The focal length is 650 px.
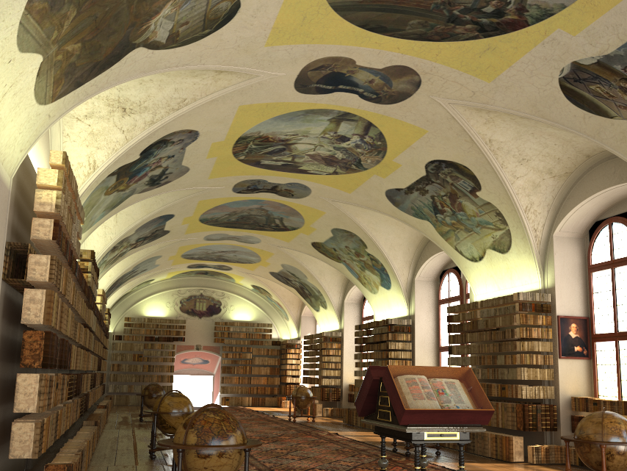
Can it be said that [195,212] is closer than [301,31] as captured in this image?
No

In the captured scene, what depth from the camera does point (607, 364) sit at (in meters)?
14.6

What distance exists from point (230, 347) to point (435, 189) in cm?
2342

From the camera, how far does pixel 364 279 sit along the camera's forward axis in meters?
25.4

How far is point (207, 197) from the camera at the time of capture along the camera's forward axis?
20.5 m

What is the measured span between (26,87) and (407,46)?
6563 millimetres

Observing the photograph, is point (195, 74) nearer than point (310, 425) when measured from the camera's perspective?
Yes

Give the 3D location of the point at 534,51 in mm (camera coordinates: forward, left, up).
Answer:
(10871, -3660, 3042)

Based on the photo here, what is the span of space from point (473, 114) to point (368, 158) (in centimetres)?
388

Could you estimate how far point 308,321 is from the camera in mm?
37824

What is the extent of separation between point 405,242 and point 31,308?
50.4ft

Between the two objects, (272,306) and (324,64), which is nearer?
(324,64)

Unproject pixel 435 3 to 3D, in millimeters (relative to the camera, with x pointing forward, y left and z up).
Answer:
(10161, -1871, 3565)

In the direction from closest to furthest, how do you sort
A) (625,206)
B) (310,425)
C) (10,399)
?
(10,399) < (625,206) < (310,425)

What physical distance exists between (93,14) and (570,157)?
10.6 m

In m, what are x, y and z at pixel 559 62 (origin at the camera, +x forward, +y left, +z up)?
(10.91, -4.08, 2.87)

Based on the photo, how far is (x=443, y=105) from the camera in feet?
43.6

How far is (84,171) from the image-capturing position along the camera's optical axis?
12768mm

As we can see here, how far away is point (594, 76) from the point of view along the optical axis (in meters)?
10.9

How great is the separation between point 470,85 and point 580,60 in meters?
2.17

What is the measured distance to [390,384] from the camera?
8.45 m

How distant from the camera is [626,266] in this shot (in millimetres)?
14329

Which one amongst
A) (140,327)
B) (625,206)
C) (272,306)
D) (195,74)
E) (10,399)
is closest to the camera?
(10,399)
